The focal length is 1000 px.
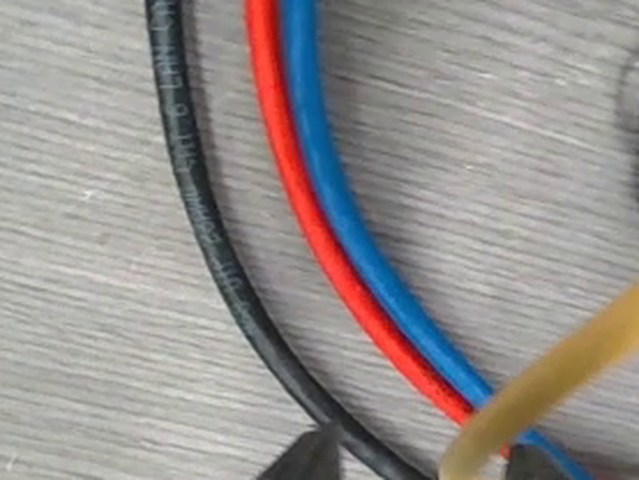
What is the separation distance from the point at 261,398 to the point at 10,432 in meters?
0.055

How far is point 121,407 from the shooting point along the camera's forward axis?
8.71 inches

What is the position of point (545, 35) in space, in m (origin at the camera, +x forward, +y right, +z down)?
(0.192, 0.044, -0.039)

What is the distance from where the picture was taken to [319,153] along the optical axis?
0.191 meters

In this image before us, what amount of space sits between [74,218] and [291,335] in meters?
0.050

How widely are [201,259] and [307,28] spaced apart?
0.176 feet

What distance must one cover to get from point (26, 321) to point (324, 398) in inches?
2.51

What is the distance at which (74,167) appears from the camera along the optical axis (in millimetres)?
203

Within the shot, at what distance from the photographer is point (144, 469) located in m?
0.227

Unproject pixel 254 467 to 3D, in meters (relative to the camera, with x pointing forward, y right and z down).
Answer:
(0.226, -0.014, 0.052)

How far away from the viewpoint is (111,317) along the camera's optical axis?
0.701 ft

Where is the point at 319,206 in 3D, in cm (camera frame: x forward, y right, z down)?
(19.8, 0.1, -0.6)

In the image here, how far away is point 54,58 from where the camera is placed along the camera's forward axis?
0.196 metres

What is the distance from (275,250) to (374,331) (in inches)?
1.03

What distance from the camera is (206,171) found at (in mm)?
202

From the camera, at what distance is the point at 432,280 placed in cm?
21.0

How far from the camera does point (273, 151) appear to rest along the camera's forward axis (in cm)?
19.4

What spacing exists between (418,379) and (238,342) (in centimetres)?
3.9
